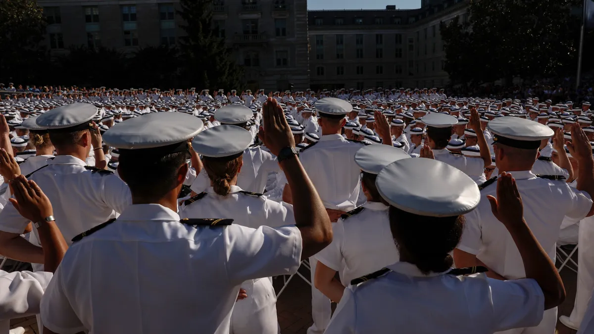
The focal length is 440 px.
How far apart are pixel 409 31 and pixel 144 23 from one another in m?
43.2

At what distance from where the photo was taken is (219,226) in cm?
190

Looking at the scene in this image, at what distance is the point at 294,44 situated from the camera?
5625cm

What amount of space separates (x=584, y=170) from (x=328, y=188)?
2.71 metres

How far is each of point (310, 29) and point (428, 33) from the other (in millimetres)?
19144

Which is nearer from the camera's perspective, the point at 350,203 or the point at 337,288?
the point at 337,288

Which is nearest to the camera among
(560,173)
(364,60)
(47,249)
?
(47,249)

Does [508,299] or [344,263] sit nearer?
[508,299]

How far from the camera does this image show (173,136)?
1968 millimetres

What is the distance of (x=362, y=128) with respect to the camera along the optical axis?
10273mm

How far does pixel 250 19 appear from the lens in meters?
55.8

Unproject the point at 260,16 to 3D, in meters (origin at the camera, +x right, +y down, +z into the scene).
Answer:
(-4.64, -19.01, 55.62)

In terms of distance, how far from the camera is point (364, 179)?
342cm

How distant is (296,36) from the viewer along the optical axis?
56.2 m

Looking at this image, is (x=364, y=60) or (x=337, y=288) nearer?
(x=337, y=288)

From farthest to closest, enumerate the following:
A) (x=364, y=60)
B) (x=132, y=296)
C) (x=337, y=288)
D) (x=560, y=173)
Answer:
(x=364, y=60) > (x=560, y=173) > (x=337, y=288) > (x=132, y=296)

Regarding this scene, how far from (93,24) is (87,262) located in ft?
212

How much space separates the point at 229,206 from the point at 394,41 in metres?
77.3

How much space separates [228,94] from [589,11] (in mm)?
24866

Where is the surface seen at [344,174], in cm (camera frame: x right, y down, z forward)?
(58, 9, 533)

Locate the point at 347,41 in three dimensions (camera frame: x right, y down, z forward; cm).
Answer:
(845, -2106, 7431)

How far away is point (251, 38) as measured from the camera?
55.3 metres

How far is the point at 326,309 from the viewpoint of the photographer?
4715 mm
